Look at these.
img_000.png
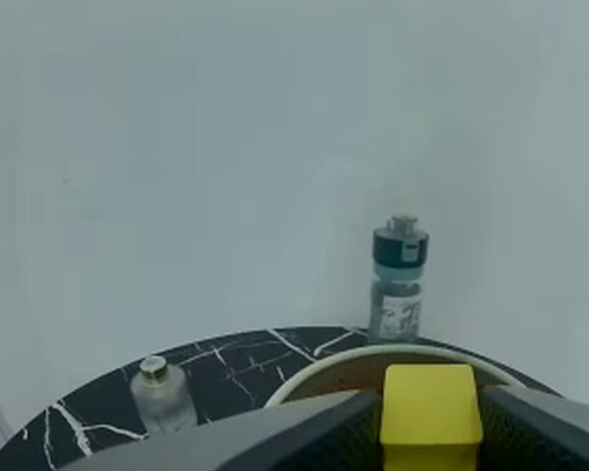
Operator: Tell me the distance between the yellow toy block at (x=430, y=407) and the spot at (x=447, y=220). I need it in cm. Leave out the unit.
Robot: 57.8
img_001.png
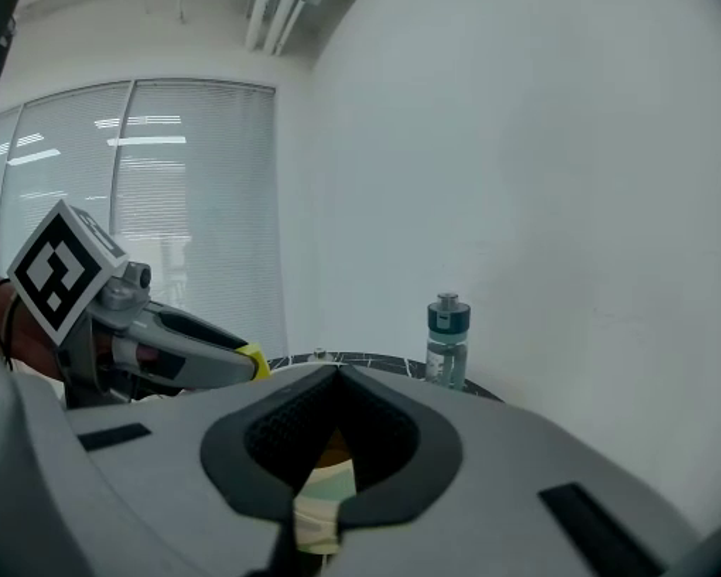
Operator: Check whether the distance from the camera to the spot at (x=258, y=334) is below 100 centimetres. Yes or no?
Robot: no
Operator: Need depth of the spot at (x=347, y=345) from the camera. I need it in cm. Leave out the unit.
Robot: 118.5
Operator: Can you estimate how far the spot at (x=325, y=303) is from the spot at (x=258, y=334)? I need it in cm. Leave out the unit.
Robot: 55.4
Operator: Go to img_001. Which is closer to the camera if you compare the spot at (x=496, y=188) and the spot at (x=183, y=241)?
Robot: spot at (x=496, y=188)
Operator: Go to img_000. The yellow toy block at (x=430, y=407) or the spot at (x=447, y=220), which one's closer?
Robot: yellow toy block at (x=430, y=407)
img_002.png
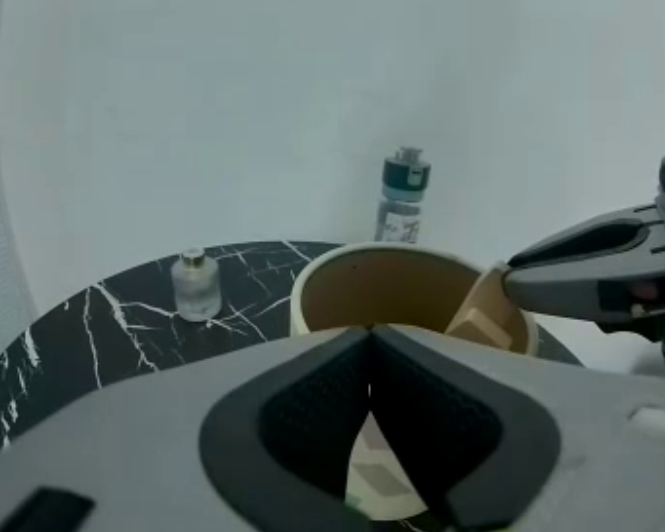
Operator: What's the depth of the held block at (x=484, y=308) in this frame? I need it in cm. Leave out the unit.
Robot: 17.9
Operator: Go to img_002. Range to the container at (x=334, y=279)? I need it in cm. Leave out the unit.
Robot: 27.7
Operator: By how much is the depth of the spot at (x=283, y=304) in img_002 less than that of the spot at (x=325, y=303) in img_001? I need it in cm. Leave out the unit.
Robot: 86.3
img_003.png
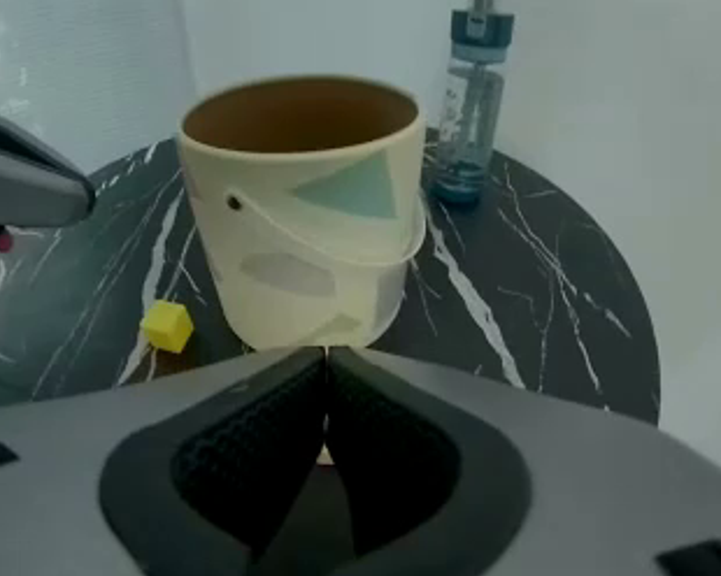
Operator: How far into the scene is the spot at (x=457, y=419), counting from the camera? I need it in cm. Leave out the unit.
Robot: 8.0
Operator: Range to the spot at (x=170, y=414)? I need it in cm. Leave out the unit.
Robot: 7.1
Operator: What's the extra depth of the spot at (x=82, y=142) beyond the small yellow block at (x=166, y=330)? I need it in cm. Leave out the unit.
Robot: 80.3
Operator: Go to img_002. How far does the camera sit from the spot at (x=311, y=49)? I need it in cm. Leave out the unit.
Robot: 56.5
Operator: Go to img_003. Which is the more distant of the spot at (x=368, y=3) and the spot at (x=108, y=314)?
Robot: spot at (x=368, y=3)
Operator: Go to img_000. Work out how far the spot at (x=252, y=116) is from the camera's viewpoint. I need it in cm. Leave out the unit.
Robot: 68.8
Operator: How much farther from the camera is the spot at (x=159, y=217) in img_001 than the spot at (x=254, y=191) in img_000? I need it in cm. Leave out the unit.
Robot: 24.4
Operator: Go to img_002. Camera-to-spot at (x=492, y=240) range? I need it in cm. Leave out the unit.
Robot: 69.7
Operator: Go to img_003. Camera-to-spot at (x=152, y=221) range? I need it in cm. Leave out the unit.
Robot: 41.1
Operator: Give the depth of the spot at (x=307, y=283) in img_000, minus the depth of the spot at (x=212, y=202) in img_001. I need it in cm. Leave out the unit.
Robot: -39.5
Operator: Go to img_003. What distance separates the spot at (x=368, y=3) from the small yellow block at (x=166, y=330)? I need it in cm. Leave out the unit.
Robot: 82.1
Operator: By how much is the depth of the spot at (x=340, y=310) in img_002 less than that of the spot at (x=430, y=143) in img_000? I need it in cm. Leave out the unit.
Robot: 27.9
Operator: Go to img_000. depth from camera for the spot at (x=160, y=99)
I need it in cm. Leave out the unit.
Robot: 74.9
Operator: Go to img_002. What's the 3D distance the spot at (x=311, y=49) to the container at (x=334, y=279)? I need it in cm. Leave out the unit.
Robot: 59.0
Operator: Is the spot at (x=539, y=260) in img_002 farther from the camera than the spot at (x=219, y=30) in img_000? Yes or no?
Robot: no
